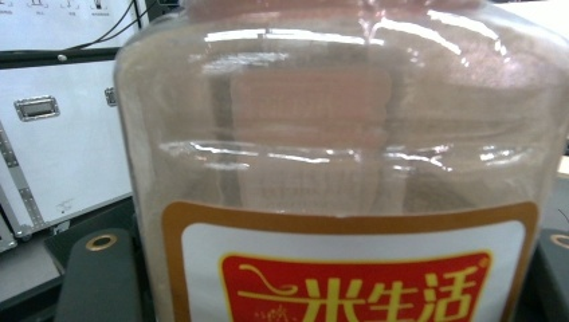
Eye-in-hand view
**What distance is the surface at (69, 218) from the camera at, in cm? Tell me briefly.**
The estimated depth of the surface at (69, 218) from the camera is 165.5 centimeters.

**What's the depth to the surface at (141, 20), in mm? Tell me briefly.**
The surface at (141, 20) has a depth from the camera of 1675 millimeters.

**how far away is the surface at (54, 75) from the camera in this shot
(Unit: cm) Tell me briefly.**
Measured from the camera, the surface at (54, 75) is 146.1 centimeters away.

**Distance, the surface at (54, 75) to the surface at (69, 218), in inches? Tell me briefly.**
The distance from the surface at (54, 75) to the surface at (69, 218) is 30.9 inches.

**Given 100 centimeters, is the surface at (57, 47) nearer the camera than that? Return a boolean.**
false

